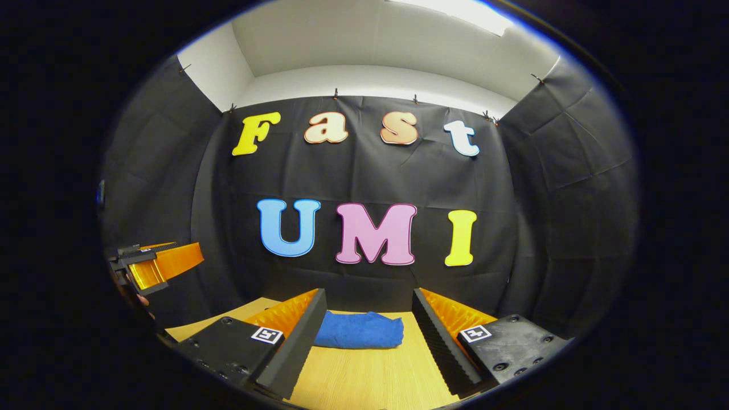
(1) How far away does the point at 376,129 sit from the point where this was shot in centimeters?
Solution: 93.4
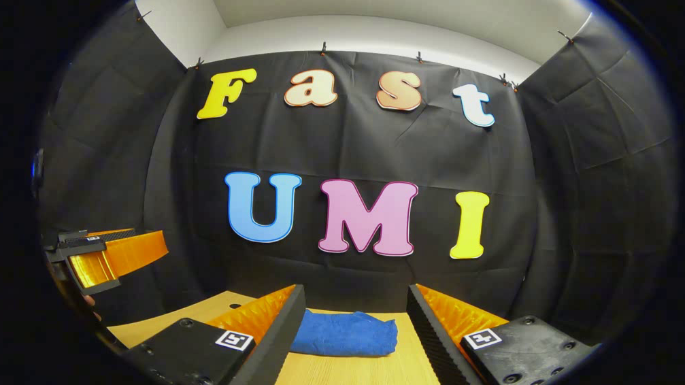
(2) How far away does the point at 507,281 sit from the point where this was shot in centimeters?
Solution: 74.2
